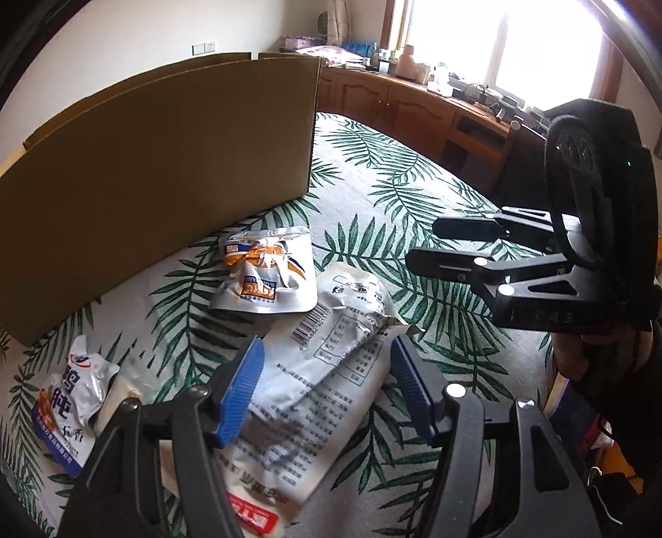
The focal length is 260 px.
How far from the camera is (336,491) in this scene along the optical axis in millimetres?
93

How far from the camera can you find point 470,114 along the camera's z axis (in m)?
0.811

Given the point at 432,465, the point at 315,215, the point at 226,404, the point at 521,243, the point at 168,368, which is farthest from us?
the point at 315,215

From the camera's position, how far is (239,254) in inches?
6.23

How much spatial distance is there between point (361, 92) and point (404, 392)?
154.1cm

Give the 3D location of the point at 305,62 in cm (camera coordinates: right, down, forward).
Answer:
(-1.5, -13.7, 12.1)

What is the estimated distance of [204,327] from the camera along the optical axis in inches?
5.53

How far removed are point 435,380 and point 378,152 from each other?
302 mm

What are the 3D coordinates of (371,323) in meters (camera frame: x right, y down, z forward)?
(0.022, 0.025, 0.129)

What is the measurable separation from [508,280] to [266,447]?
14.5 centimetres

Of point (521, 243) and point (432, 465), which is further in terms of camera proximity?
point (521, 243)

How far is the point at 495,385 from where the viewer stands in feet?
0.424

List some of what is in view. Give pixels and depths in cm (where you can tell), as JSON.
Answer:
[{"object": "orange-and-silver pouch", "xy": [265, 273], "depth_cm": 14.5}, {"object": "blue-and-white pouch", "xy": [70, 406]}, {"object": "open cardboard box", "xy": [157, 178], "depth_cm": 11.9}, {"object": "large white snack bag", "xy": [331, 364], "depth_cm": 11.7}]

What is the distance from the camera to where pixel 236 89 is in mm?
111

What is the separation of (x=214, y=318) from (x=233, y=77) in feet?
0.478

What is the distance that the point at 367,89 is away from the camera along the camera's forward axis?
3.706 ft

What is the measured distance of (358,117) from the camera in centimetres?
130.6

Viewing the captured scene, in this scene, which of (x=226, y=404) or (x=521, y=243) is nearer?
(x=226, y=404)
